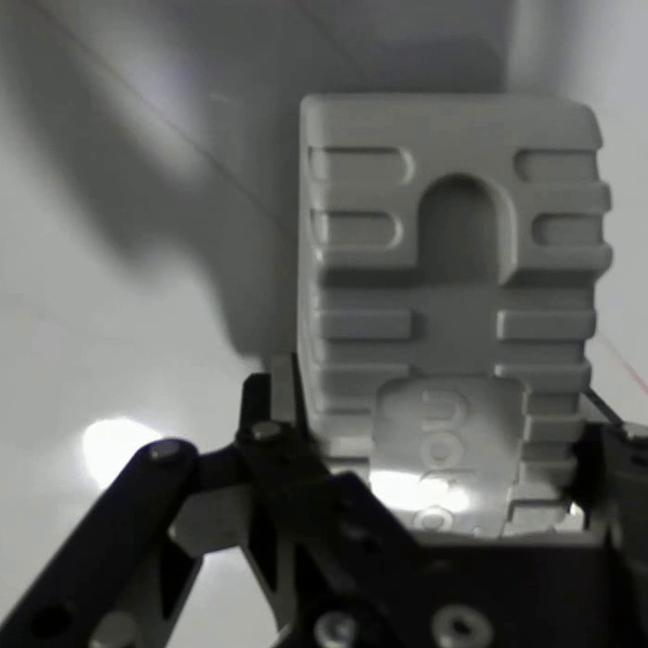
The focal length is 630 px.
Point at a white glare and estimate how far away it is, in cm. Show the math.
Pixel: (117, 436)
Endpoints: (87, 466), (136, 421)
Size in the image = sqrt((136 - 87)**2 + (466 - 421)**2) = 67 px
Physical size ~ 1.9 cm
Depth = focal length * physical size / size in the image = 630 * 1.9 / 67 = 17.9 cm
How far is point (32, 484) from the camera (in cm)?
17.4
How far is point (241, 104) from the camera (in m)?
0.142
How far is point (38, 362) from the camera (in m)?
0.158
